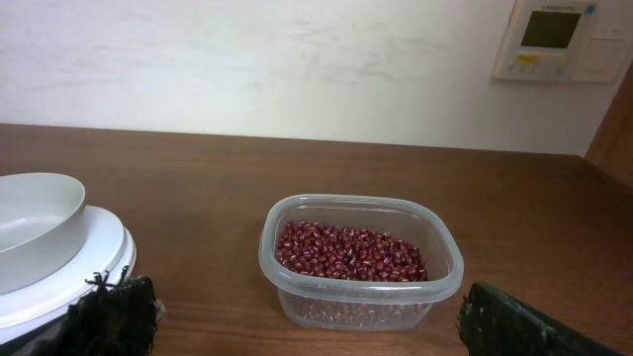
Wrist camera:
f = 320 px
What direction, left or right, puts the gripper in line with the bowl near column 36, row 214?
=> left
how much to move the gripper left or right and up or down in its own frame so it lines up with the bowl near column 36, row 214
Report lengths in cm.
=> left 26.5 and down 8.6
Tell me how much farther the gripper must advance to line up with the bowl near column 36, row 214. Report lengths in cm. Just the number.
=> 18.6
